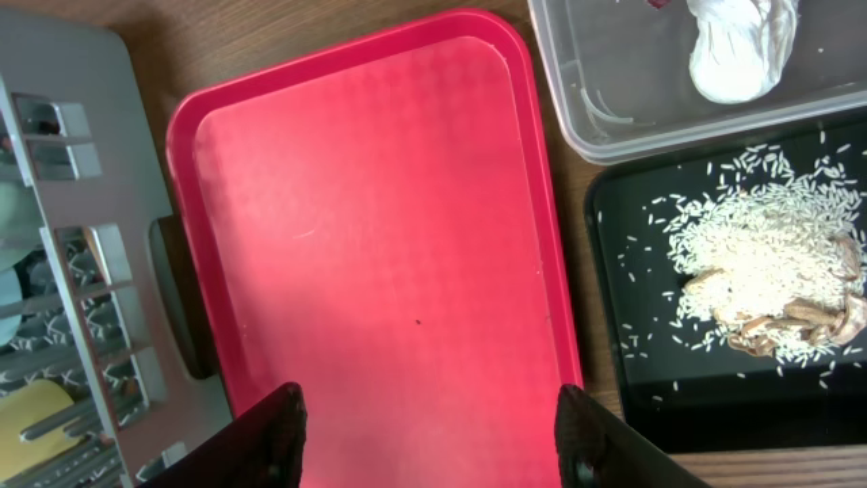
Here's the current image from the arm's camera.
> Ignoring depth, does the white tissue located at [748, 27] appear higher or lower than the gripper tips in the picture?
Higher
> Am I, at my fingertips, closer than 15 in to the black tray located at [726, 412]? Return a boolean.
True
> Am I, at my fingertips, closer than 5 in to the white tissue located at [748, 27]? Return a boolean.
False
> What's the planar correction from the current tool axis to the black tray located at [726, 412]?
Right 7.8 in; down 6.1 in
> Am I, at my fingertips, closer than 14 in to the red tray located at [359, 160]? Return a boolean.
True
